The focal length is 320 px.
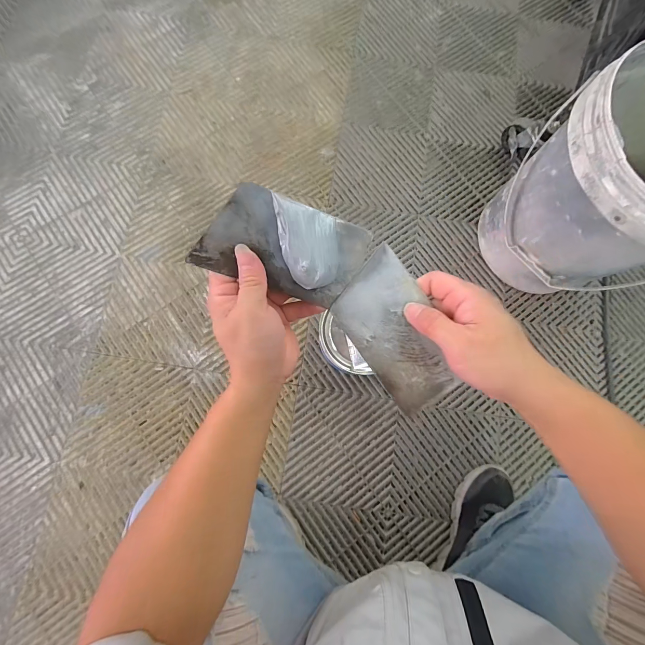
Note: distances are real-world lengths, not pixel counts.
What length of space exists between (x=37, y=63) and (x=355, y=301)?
925mm

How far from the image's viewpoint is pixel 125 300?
63.3cm

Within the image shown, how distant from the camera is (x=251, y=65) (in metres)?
0.734

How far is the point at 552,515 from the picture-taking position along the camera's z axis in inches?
12.24

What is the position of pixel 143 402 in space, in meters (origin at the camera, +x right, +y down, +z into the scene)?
(-0.342, 0.152, 0.607)

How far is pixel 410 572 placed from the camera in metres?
0.275

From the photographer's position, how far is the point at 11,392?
589mm

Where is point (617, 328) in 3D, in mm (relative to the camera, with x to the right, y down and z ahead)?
(626, 14, 674)

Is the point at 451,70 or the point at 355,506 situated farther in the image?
the point at 451,70

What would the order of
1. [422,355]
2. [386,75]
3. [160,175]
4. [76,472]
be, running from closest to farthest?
[422,355] → [76,472] → [160,175] → [386,75]

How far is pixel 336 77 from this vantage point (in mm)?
748

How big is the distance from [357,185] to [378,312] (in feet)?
1.726

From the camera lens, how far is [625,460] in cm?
21.3

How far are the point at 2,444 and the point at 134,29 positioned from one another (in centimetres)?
90.7

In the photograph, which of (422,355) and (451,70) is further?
(451,70)

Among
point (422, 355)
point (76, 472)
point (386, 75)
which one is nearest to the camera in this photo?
point (422, 355)

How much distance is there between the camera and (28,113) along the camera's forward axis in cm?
65.8

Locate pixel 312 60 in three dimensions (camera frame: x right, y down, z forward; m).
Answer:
(-0.023, -0.617, 0.749)

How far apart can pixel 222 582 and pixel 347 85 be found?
91.7 cm

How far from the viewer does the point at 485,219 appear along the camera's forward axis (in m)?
0.670

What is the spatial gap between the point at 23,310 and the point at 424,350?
74.9 cm

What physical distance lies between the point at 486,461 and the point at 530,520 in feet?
1.011

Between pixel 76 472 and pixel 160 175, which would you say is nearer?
pixel 76 472
